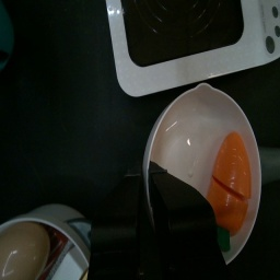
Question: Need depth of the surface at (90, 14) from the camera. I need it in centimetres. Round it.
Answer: Approximately 19 cm

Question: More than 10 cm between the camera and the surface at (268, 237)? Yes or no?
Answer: Yes

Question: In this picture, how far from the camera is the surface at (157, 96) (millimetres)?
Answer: Approximately 187 mm

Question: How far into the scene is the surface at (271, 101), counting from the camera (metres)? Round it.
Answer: Approximately 0.19 m

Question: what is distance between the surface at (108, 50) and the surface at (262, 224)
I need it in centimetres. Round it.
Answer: Approximately 23 cm

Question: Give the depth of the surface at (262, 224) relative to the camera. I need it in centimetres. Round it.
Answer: Approximately 19 cm

